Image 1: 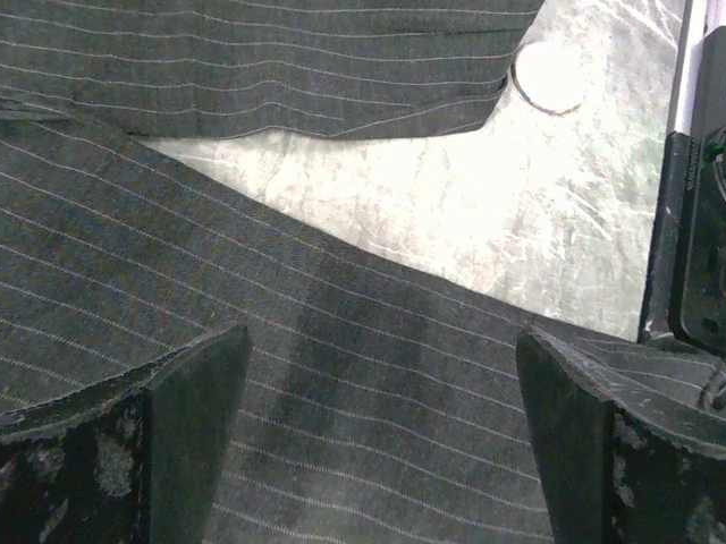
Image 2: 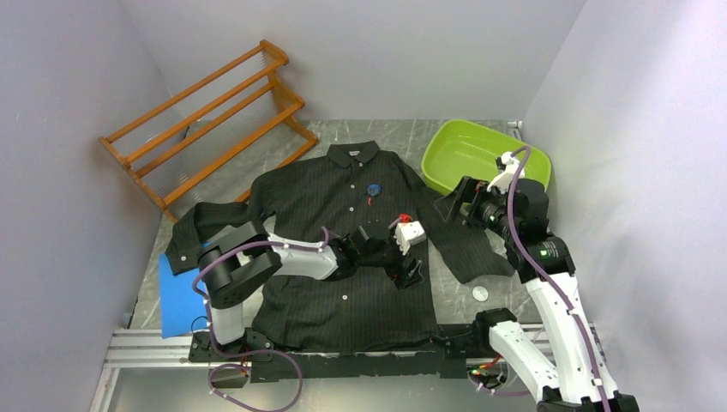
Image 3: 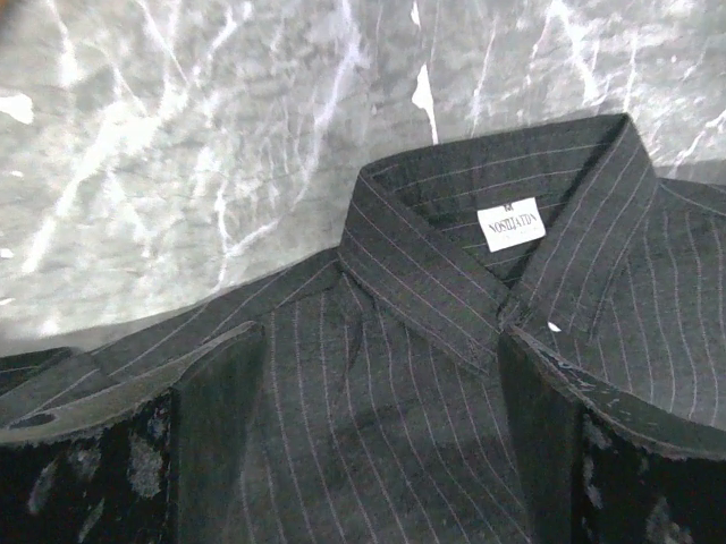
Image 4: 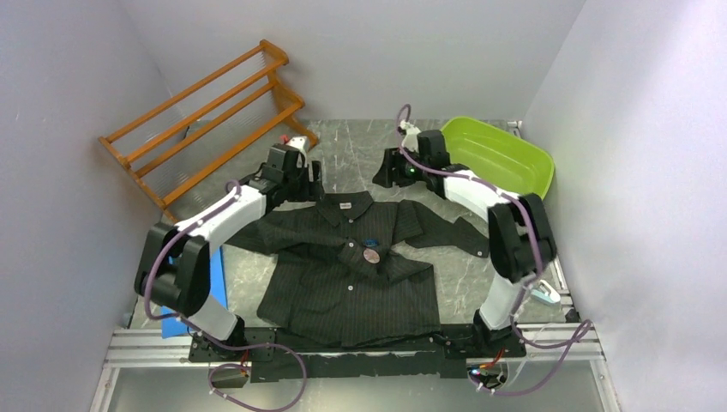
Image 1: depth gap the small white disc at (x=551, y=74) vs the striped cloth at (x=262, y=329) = 6.1 cm
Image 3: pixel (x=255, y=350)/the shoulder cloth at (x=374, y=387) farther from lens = the shoulder cloth at (x=374, y=387)
